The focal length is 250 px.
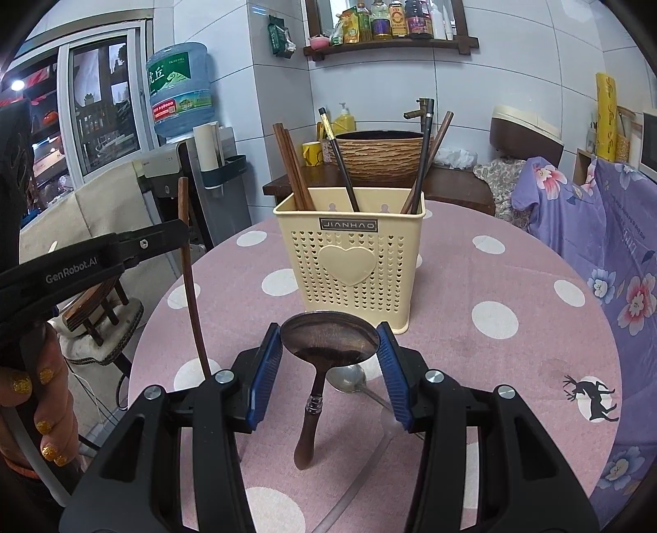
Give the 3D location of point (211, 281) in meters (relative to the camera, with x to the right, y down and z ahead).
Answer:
(-0.213, 0.031, 0.421)

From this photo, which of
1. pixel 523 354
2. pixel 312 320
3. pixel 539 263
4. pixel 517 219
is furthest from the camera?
pixel 517 219

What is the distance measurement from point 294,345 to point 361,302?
6.81 inches

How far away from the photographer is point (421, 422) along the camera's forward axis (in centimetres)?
6.3

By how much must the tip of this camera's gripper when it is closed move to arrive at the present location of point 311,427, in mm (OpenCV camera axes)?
(-12, 66, 4)

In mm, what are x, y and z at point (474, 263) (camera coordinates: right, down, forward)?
(247, -2, 381)

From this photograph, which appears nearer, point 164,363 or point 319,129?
point 164,363

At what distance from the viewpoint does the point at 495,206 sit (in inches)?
23.68

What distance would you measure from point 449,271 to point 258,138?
2.730 feet

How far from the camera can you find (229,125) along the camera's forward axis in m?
0.869

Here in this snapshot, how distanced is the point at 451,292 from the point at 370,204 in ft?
0.587

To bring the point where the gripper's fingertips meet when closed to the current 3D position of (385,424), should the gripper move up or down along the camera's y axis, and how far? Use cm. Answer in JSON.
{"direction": "down", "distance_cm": 11.4}

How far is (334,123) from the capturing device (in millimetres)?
1019

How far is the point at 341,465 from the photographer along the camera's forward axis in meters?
0.169

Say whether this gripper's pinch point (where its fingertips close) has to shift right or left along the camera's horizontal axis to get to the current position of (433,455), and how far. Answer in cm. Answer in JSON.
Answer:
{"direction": "right", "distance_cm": 2.4}

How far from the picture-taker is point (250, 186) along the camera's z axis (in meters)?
1.007

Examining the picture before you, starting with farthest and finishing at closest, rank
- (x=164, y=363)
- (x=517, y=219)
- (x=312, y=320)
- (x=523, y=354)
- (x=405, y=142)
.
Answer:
(x=405, y=142)
(x=517, y=219)
(x=164, y=363)
(x=523, y=354)
(x=312, y=320)

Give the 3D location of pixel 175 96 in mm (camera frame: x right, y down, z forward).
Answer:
(-554, -604, 631)

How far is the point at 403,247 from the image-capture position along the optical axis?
0.219m

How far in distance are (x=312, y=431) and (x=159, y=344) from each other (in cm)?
29.7

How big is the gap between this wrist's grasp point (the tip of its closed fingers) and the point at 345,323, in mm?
23

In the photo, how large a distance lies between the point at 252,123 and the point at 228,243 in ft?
1.890

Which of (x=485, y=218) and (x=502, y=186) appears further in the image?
(x=502, y=186)

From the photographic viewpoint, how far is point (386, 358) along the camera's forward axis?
10.1cm

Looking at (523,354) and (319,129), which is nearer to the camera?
(523,354)

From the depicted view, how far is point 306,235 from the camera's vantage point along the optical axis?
0.242 metres

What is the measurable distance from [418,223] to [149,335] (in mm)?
409
